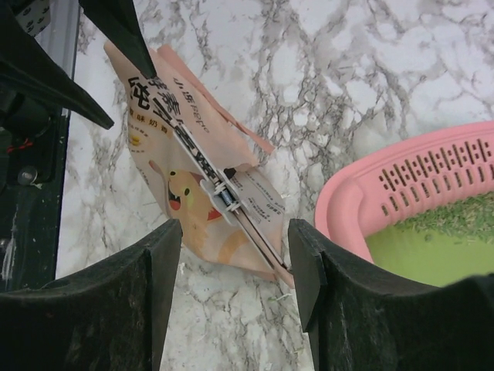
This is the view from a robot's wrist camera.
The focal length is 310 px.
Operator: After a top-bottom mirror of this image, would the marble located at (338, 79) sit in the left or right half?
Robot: right
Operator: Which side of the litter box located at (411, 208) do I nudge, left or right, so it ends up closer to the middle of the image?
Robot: right
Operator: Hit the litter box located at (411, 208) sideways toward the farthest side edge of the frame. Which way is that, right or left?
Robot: left
